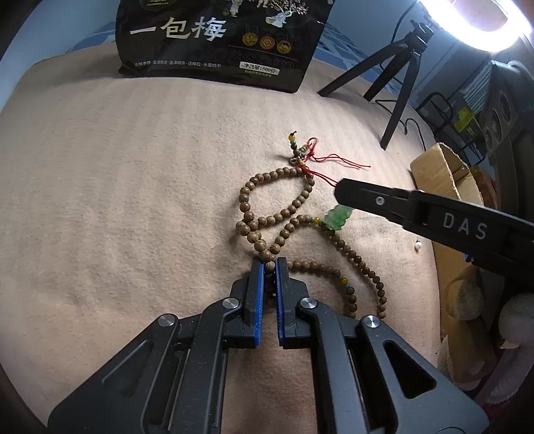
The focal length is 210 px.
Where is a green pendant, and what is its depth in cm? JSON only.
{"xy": [336, 217], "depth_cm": 14.3}
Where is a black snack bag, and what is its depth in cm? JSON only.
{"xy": [253, 42], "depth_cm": 17.1}
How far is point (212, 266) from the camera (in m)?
0.121
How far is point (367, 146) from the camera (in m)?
0.234
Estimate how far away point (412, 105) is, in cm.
155.0
